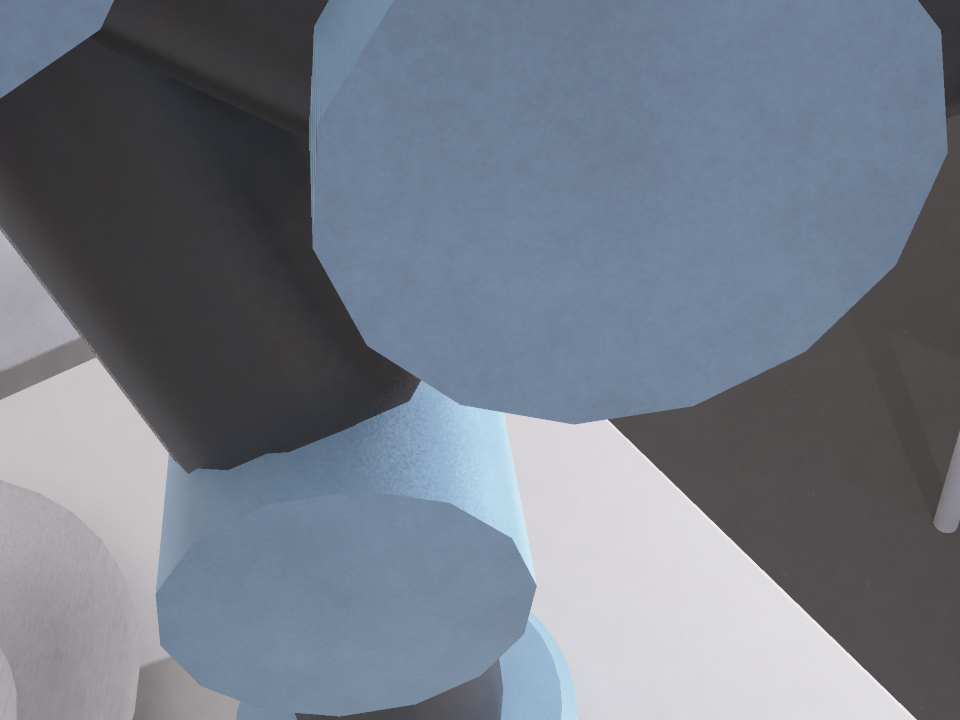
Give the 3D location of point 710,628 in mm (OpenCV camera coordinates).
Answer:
(75, 88, 386)

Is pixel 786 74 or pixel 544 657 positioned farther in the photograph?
pixel 544 657

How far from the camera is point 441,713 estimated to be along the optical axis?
293 millimetres

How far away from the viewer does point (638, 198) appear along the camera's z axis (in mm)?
138

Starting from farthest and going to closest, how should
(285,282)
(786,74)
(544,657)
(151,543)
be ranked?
(151,543), (544,657), (285,282), (786,74)

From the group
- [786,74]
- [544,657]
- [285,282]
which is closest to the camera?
[786,74]

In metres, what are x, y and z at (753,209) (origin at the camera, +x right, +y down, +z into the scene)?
(0.033, -0.018, 0.141)

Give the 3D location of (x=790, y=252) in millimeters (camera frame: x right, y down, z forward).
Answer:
(39, -13, 147)

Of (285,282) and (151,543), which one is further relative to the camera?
(151,543)

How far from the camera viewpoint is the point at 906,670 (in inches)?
51.90

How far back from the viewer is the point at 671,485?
1.412 ft

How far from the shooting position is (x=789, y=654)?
0.377 meters

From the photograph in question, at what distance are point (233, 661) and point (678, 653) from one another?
7.23 inches

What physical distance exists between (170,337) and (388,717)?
0.130m

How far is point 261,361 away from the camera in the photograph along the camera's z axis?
0.203 meters

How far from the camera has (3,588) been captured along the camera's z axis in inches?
16.17

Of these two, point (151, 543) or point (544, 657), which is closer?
point (544, 657)

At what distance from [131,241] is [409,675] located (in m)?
0.117

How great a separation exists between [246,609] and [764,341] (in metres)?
0.121

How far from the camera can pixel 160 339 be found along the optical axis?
197 mm

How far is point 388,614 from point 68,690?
0.188 m

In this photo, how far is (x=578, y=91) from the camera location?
12.7 centimetres

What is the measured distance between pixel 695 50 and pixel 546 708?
24.4 cm
